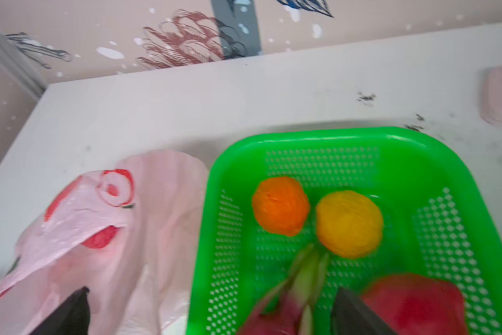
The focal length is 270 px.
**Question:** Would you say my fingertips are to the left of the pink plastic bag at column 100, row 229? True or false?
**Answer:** false

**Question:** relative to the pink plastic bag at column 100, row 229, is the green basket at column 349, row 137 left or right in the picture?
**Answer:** right

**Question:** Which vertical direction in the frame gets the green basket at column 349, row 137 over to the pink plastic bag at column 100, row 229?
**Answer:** down

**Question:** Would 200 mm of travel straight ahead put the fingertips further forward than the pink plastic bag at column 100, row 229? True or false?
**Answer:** true

